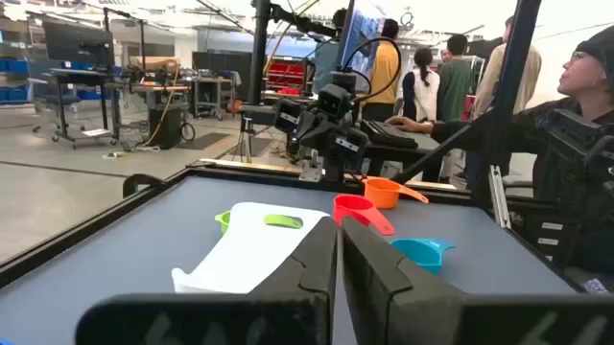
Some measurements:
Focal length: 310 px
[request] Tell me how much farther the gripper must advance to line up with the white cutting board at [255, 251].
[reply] Approximately 26cm.
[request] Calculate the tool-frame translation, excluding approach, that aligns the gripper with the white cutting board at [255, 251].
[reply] The in-plane displacement from the gripper axis to the white cutting board at [255, 251] amounts to 8cm left and 19cm down.
